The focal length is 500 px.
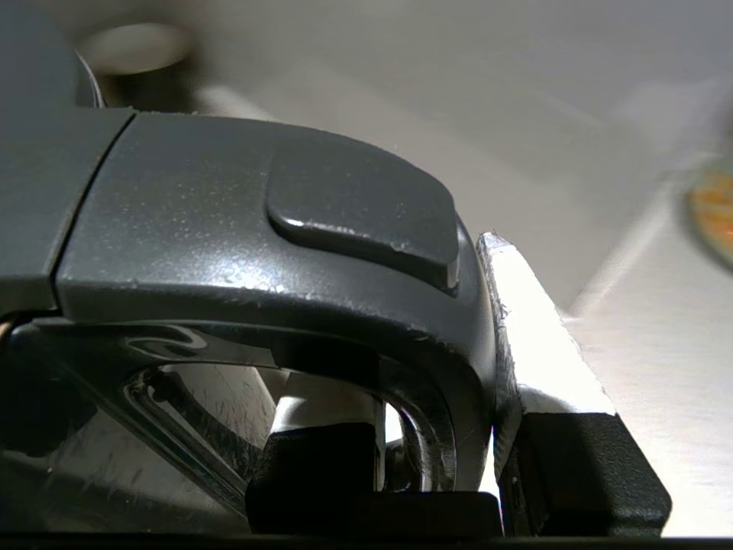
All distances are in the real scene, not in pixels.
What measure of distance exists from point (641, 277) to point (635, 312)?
5.1 centimetres

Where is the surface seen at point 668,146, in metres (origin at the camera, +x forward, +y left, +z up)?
(0.424, -0.264, 0.113)

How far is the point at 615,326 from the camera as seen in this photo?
0.487 m

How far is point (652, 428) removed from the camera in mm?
420

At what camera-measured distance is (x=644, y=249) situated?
55.6 cm

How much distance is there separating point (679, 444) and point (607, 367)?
0.279 feet

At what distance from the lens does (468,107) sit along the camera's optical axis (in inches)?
16.44

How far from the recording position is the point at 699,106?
392mm

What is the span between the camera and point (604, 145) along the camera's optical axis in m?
0.432

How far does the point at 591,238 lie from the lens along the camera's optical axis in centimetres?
51.6

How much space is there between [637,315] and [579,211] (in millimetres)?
124

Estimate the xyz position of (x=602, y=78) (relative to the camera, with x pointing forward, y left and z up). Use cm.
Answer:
(38.7, -18.7, 15.6)

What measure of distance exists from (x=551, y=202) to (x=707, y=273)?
212 mm

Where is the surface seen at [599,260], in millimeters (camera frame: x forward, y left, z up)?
(536, -257, 16)

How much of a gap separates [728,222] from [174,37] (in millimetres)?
597

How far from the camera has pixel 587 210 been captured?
1.604ft

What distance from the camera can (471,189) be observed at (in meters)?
0.485

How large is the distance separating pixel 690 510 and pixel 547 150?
0.323 m
